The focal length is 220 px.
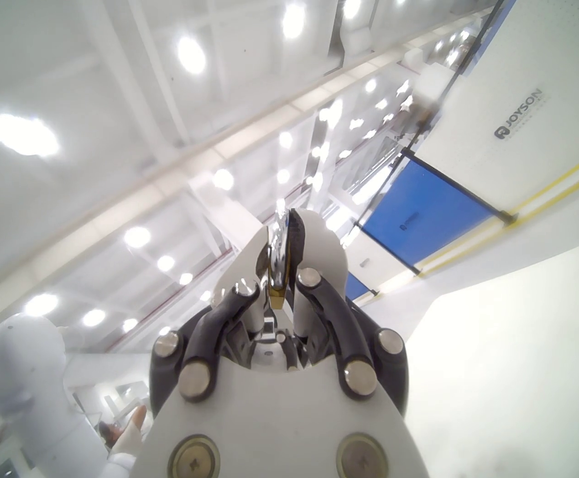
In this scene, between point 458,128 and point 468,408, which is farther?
point 458,128

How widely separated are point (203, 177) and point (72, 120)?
1.322 meters

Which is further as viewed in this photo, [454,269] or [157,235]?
[157,235]

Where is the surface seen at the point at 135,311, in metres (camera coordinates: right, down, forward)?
(-2.999, 1.406, 4.129)

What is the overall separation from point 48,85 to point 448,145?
11.547 feet

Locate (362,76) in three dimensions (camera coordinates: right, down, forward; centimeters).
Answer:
(117.3, -262.3, 340.9)

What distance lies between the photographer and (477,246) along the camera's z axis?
84.65 inches

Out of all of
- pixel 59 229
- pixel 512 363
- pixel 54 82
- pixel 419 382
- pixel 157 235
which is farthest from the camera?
pixel 157 235

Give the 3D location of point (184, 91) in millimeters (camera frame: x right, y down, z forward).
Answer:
(-1209, -1675, 2360)

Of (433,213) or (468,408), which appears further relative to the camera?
(433,213)

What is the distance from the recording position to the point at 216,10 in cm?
203.1

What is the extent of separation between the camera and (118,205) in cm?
240.1

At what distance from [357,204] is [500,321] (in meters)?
5.475

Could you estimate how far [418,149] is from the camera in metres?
2.128

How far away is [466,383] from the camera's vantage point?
338 millimetres

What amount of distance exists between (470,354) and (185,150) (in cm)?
331.8

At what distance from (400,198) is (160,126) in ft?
9.837

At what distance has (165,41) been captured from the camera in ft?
6.360

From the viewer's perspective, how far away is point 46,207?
2158mm

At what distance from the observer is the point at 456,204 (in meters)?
2.232

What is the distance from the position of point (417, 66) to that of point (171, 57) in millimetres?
4617

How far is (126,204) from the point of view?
2409mm

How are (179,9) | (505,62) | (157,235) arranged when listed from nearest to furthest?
(505,62) < (179,9) < (157,235)
